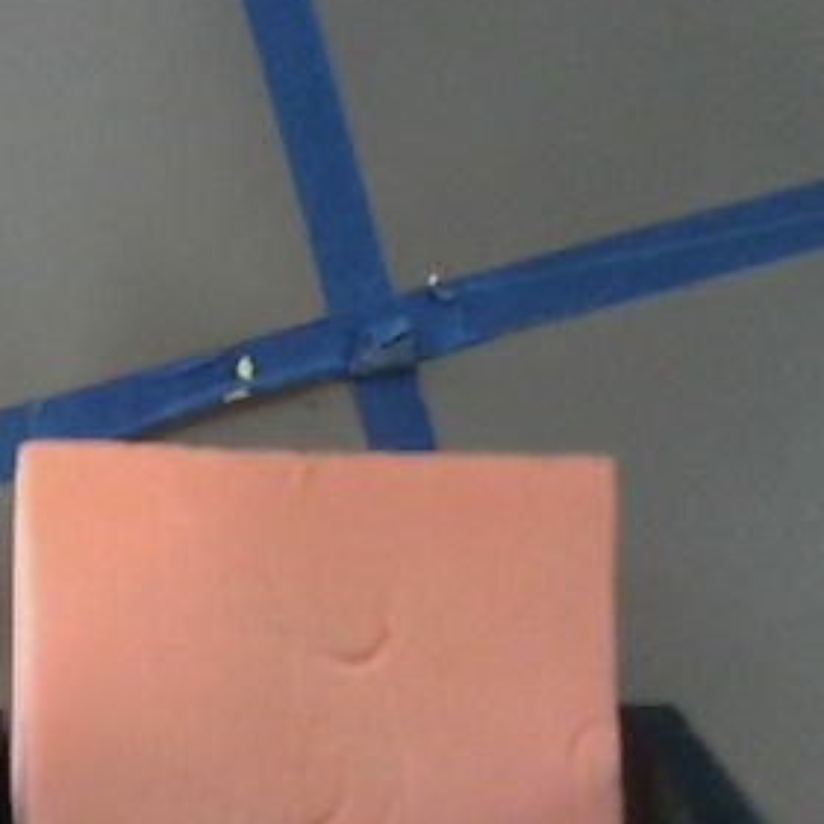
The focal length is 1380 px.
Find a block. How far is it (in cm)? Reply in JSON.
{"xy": [316, 728], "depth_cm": 13.6}
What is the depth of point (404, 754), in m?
0.136
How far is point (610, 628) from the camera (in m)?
0.141
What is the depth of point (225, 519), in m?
0.136
